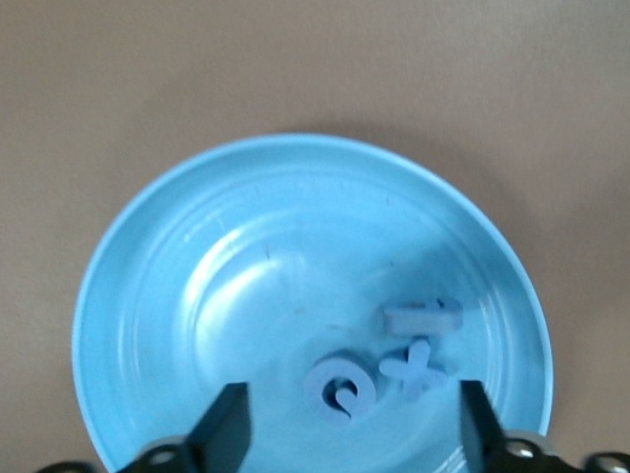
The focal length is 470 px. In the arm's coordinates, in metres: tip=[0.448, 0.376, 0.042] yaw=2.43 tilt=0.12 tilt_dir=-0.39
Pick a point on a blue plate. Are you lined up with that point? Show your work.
Blue plate: pixel (177, 286)
Spot straight below the gripper: (369, 349)
Gap right in the picture ≈ -0.084 m
Gap up in the picture ≈ 0.028 m
Picture right, in the arm's axes = (cos(yaw), sin(yaw)) = (cos(2.43), sin(2.43)) = (-0.757, 0.653)
Picture up, in the arm's axes = (-sin(yaw), cos(yaw)) = (-0.653, -0.757)
Move = gap right × picture right + gap up × picture up = -0.084 × (-0.757, 0.653) + 0.028 × (-0.653, -0.757) = (0.045, -0.076) m
Target = tip + move = (0.448, 0.376) + (0.045, -0.076) = (0.493, 0.300) m
Distance to move = √(0.045² + (-0.076)²) = 0.088 m
Lined up (within 0.02 m)? 0.088 ≥ 0.02, so no
